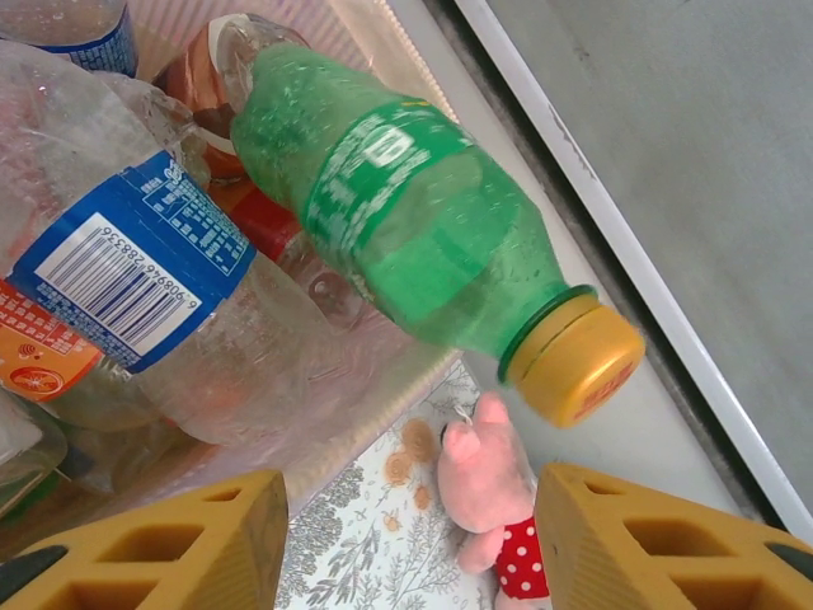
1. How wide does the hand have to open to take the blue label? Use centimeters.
5.2 centimeters
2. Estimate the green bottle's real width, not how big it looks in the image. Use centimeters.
5.0 centimeters
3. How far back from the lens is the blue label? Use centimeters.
12.9 centimeters
